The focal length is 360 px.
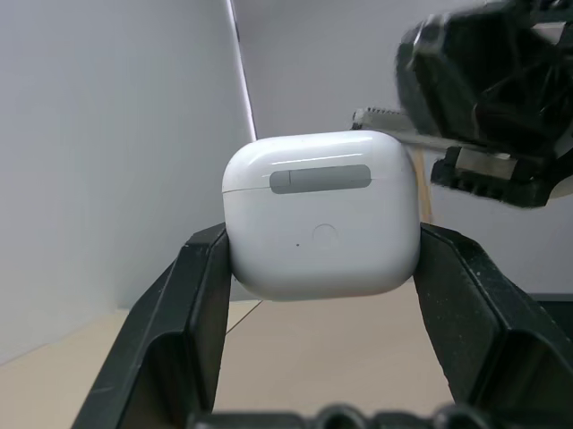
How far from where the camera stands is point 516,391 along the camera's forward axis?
0.201 feet

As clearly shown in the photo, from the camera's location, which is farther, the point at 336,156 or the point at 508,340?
the point at 336,156

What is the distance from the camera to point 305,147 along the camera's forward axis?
0.282ft

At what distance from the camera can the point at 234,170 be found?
0.087 meters

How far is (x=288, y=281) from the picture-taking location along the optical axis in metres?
0.087

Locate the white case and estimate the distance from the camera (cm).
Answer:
(323, 214), 8.6 cm

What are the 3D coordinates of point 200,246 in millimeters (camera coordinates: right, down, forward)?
(-20, 7, 82)

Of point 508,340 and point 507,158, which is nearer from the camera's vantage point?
point 508,340

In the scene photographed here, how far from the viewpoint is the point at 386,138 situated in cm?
8.5

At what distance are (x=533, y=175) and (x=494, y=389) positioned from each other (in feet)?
0.208

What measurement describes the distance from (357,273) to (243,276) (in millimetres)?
29

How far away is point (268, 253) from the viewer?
87 millimetres

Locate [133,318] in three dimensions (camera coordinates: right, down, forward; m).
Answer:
(-0.027, 0.018, 0.062)

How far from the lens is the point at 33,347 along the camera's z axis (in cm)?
61.8

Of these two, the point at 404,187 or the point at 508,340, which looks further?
the point at 404,187

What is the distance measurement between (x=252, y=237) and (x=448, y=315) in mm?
47

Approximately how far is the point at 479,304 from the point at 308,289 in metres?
0.038

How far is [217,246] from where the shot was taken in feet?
0.274
